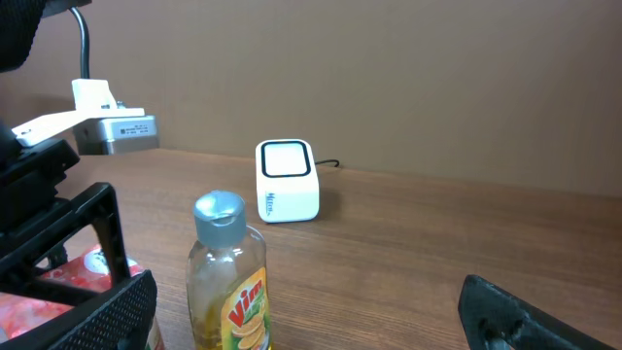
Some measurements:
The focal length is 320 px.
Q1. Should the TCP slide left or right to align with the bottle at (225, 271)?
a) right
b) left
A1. b) left

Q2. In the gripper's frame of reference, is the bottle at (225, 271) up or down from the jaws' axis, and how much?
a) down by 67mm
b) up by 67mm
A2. a) down by 67mm

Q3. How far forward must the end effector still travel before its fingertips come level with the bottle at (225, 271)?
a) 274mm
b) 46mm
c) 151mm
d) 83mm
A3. d) 83mm

